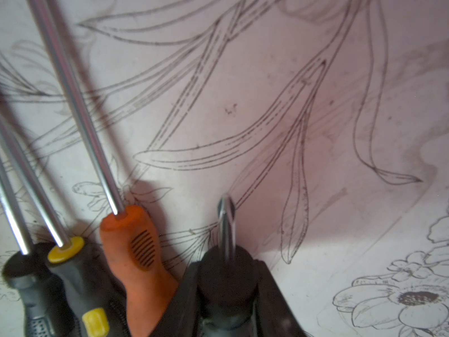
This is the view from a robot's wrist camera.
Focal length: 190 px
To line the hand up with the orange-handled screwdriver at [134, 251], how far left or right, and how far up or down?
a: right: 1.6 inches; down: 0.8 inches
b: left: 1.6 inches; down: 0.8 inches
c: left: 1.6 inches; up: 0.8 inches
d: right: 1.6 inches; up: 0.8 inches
c
